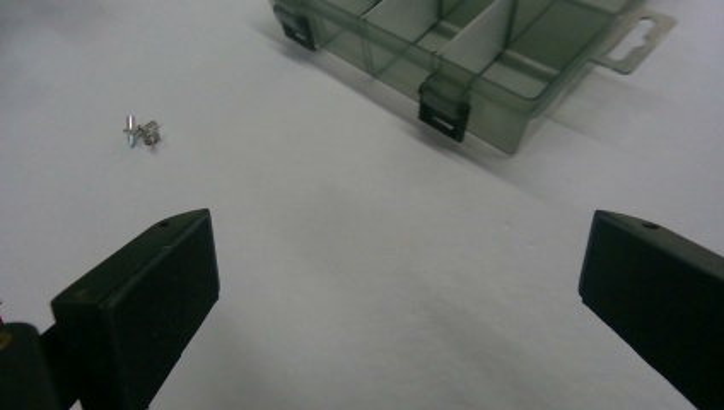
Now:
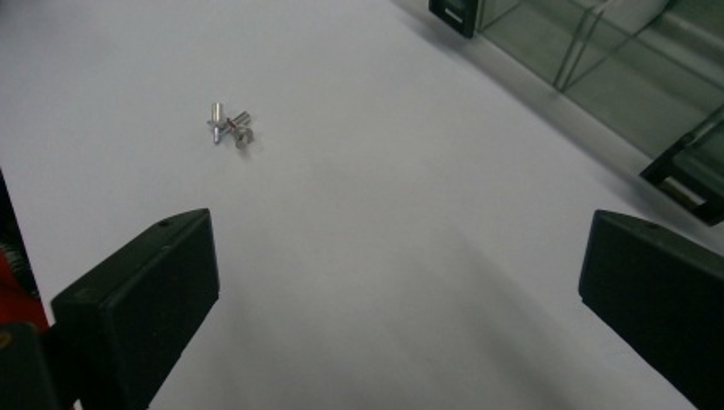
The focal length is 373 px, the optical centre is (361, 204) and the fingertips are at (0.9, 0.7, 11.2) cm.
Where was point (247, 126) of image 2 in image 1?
[155, 130]
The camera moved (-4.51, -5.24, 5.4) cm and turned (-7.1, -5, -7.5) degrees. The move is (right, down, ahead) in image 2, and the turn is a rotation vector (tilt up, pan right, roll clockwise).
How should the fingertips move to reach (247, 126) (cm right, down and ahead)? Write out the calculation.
In image 1: (155, 130)
Lens distortion: small
With the camera's turn undone = (155, 130) rotated by (7.1, 5, 7.5) degrees = (203, 60)
Shift in y = 60 - 126 = -66 px
Pixels from centre = 60 - 204 = -144 px
Depth = (focal length × move down - pixels from centre × move ahead) / shift = (373 × (-5.24) - (-144) × 5.4) / (-66) = (-1954.52 - (-777.6)) / (-66) = -1176.92 / (-66) = 17.8 cm
Right of the camera = (x - centre x) × depth / focal length = (247 - 361) × 17.8 / 373 = -5.4 cm
Down from the camera = (y - centre y) × depth / focal length = (126 - 204) × 17.8 / 373 = -3.7 cm
From the fingertips = (right, down, depth) - fingertips = (-5.4, -3.7, 17.8) - (0.9, 0.7, 11.2) = (-6.3, -4.4, 6.6) cm
Between the fingers? no
